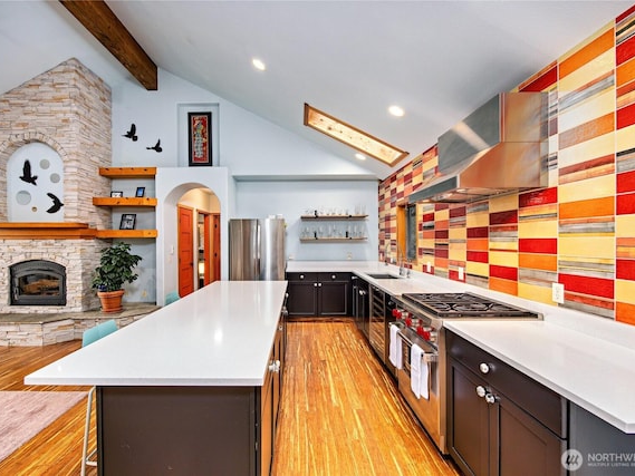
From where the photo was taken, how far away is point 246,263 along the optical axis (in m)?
4.83

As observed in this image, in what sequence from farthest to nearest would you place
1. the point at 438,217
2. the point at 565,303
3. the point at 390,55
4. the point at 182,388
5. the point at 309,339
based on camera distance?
the point at 309,339, the point at 438,217, the point at 390,55, the point at 565,303, the point at 182,388

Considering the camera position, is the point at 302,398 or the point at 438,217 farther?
the point at 438,217

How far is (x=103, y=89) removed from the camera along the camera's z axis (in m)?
4.91

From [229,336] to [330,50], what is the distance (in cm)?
242

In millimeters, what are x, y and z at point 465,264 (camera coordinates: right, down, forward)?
(1346, 245, 2783)

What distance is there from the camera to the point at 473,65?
6.86ft

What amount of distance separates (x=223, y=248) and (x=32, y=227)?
2.71 m

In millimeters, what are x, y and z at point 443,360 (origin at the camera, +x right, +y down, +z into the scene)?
(787, 771, 1911)

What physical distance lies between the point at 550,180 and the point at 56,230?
582cm

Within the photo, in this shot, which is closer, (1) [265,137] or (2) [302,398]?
(2) [302,398]

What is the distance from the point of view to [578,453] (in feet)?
3.37

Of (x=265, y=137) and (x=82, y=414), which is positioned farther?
(x=265, y=137)

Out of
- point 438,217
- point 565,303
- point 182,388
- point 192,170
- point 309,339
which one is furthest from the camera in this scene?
point 192,170

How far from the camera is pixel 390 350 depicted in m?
2.79

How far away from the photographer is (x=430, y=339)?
6.46ft

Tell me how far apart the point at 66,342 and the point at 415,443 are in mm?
4641

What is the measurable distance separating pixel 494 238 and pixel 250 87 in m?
3.56

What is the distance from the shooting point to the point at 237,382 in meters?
1.07

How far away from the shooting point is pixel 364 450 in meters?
2.01

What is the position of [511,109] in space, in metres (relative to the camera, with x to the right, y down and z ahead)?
(1.16, -0.77, 1.85)

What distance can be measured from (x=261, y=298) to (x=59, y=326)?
357cm

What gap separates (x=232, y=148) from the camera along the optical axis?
16.9 feet
